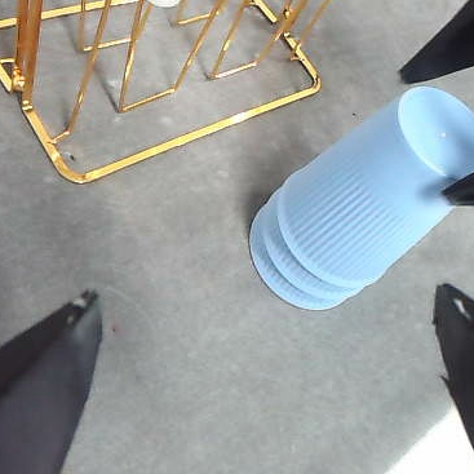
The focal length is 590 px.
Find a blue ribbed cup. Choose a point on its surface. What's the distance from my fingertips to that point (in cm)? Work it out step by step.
Where the fingertips would meet: pixel (274, 305), depth ≈ 12.3 cm
Blue ribbed cup: pixel (364, 202), depth ≈ 29.7 cm
Forward = object depth − fingertip depth = 29.7 − 12.3 = 17.4 cm
Right of the fingertips ≈ 4.7 cm
Down from the fingertips ≈ -1.1 cm
Distance = √(forward² + right² + down²) = √(17.4² + 4.7² + (-1.1)²) = 18.1 cm
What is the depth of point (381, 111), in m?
0.293
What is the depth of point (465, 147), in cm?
27.9
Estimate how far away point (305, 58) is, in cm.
50.0
